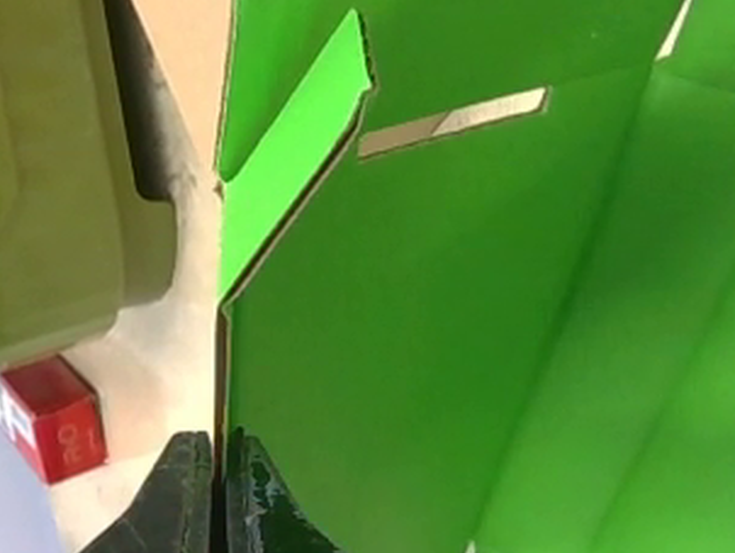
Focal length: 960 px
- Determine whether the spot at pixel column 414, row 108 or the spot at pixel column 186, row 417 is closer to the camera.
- The spot at pixel column 414, row 108 is the nearer one.
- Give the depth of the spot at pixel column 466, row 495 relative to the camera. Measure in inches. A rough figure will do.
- I'd estimate 8 inches.
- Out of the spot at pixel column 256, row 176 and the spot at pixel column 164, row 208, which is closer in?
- The spot at pixel column 256, row 176 is closer.
